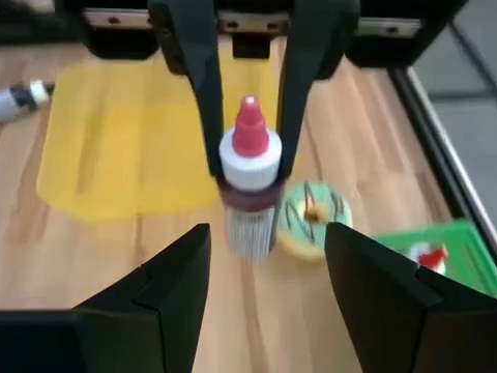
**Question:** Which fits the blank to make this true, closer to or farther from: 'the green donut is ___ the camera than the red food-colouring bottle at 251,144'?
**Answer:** farther from

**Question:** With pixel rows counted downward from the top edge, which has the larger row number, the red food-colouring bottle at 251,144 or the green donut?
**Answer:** the green donut

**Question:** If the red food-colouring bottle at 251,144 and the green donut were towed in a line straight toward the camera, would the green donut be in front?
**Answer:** no

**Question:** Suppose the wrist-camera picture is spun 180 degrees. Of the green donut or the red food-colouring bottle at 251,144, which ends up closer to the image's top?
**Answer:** the green donut

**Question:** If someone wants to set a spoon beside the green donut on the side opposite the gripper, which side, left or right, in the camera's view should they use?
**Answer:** right

